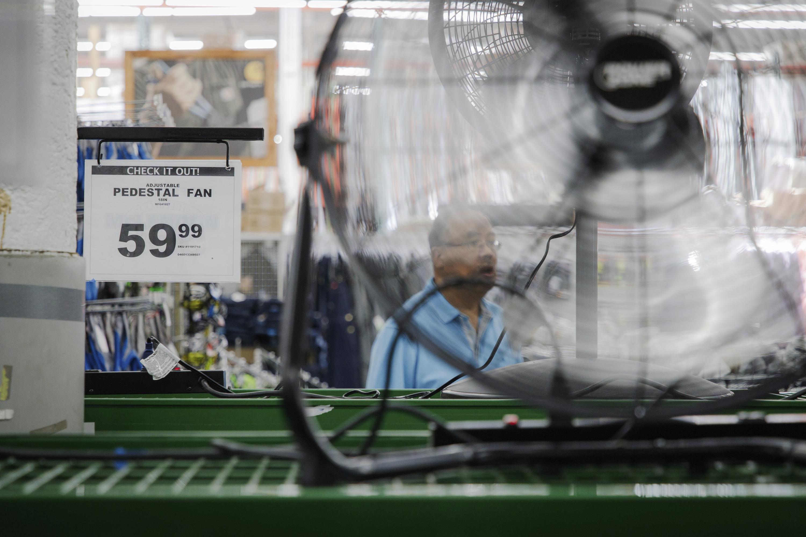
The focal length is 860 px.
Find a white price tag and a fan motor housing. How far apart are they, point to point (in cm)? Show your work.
White price tag: pixel (163, 220), depth ≈ 165.6 cm
Fan motor housing: pixel (635, 79), depth ≈ 87.4 cm
Offset in the image plane ≈ 70.2 cm
Depth offset = 165.6 − 87.4 = 78.2 cm
Total distance = √(offset in the image plane² + depth offset²) = √(70.2² + 78.2²) = 105.1 cm
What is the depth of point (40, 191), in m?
1.14
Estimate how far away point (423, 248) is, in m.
0.93
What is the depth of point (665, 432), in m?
0.86
